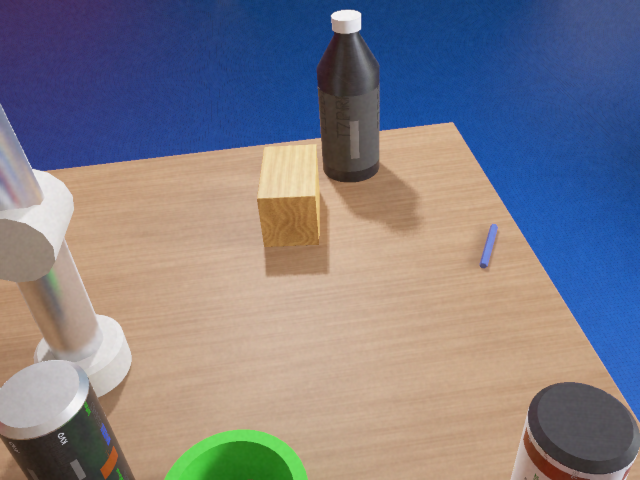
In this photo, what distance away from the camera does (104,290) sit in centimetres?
60.5

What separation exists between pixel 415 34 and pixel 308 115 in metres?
0.810

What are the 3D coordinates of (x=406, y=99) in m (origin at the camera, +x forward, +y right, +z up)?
(2.216, 0.307, 0.498)

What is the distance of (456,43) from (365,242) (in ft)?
7.086

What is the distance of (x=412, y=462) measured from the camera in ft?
1.460

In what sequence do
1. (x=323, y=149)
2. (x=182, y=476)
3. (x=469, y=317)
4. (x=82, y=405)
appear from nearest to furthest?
(x=82, y=405) → (x=182, y=476) → (x=469, y=317) → (x=323, y=149)

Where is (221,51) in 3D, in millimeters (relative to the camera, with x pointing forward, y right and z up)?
(2655, -418, 801)

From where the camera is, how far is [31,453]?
0.335 m

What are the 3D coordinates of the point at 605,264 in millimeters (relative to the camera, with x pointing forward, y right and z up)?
(1498, 684, -59)

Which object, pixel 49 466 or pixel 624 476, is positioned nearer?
pixel 624 476

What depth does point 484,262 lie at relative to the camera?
0.594 metres

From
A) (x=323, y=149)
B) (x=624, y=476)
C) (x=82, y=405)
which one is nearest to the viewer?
(x=624, y=476)

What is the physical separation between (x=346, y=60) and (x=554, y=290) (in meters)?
0.304

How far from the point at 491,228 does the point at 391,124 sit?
4.921 ft

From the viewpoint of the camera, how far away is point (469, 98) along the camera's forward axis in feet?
7.196

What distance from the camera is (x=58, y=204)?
430mm

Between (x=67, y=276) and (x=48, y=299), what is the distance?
21 millimetres

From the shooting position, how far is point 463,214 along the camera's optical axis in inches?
26.15

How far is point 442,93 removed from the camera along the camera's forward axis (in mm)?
2235

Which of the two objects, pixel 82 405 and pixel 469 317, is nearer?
pixel 82 405

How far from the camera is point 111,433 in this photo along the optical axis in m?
0.381

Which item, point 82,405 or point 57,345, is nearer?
point 82,405

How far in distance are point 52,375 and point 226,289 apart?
252 mm
